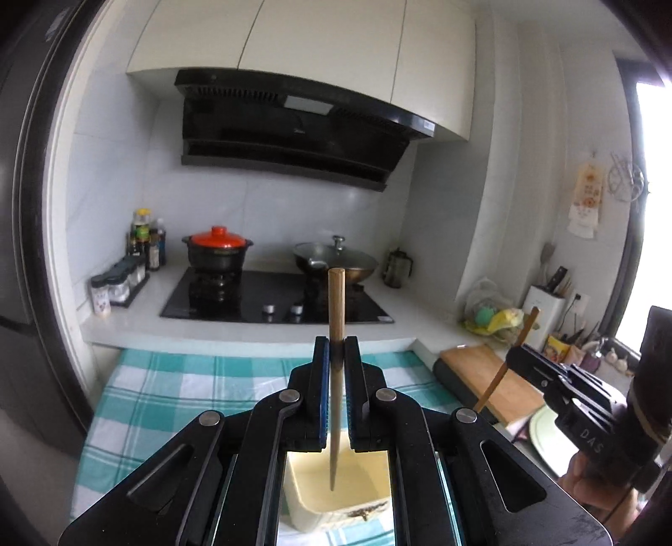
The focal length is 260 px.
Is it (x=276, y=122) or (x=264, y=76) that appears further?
(x=276, y=122)

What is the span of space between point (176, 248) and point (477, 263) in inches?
49.58

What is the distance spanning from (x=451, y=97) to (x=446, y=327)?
89.4cm

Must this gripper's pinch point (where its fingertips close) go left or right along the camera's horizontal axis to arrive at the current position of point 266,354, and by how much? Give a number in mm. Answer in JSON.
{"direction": "left", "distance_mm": 176}

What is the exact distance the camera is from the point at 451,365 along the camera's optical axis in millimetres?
635

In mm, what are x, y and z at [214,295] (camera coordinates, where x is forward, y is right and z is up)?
(777, -386, -57)

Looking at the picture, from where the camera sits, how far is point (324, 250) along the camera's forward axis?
92.5cm

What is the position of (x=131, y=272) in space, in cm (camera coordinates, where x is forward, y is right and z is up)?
(65.6, -65.9, 1.9)

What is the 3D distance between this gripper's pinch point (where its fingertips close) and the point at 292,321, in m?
0.648

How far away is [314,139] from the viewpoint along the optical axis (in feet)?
2.880

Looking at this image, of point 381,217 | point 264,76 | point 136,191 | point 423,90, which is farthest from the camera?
point 381,217

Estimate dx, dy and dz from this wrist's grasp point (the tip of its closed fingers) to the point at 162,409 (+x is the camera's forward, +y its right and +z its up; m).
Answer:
(0.269, -0.354, -0.237)

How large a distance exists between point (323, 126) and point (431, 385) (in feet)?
3.076

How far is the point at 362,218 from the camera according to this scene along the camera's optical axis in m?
1.220

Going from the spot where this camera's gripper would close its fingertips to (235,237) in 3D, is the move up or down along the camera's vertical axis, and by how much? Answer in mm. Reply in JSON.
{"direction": "up", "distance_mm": 173}

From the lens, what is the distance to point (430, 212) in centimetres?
108.2

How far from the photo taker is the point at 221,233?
790mm

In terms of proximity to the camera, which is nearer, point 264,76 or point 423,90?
point 264,76

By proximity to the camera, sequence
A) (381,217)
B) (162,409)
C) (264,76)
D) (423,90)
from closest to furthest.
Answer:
(162,409), (264,76), (423,90), (381,217)

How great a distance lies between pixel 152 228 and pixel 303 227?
670 mm

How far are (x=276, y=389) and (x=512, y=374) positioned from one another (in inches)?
26.13

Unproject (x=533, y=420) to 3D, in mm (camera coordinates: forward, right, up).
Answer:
(417, 483, -345)

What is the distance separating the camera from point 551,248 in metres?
0.775

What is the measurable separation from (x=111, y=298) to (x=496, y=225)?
136.5cm

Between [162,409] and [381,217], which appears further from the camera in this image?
[381,217]

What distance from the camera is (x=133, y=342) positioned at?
51.5 centimetres

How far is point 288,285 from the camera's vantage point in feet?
3.310
